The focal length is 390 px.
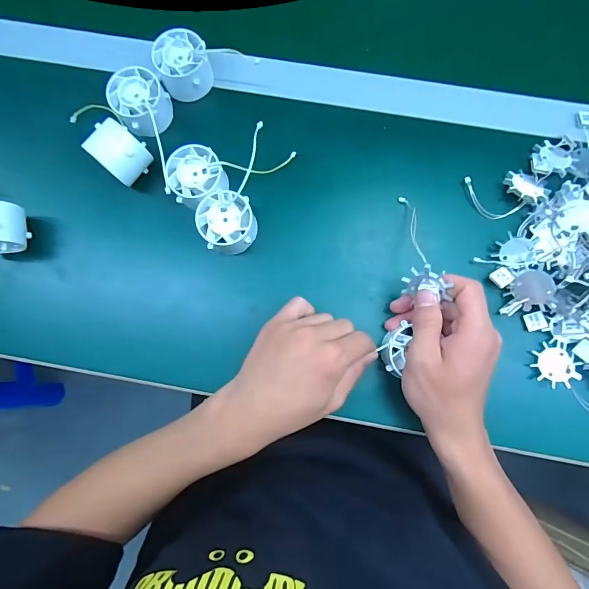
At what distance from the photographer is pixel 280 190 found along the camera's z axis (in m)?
0.430

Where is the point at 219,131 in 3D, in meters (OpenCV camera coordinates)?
(-0.079, -0.171, 0.406)

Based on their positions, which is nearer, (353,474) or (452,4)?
(353,474)

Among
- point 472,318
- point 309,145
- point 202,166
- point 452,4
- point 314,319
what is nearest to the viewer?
point 472,318

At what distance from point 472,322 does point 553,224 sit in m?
0.138

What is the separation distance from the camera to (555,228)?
33.7 centimetres

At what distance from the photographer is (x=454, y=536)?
0.284 meters

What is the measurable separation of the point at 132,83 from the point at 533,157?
38.1cm

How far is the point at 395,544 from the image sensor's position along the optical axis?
25.1cm

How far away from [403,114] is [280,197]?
5.95 inches

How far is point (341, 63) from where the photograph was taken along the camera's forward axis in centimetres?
85.4

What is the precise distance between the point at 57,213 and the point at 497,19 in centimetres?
78.5

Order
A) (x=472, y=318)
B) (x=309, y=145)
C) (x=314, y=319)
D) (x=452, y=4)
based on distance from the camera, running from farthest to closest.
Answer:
(x=452, y=4), (x=309, y=145), (x=314, y=319), (x=472, y=318)

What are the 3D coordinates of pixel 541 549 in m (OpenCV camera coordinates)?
(0.191, 0.197, 0.299)

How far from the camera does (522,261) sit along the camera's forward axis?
351mm

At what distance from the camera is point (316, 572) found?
0.226 meters

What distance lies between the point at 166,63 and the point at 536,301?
1.304 feet

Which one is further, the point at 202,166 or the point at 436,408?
the point at 202,166

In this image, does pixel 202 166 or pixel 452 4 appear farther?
pixel 452 4

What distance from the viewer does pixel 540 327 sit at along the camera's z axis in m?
0.349

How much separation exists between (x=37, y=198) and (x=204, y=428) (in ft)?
0.995

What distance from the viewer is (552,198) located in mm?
358

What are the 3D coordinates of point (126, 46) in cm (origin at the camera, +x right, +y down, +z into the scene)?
(-19.9, -29.5, 45.9)
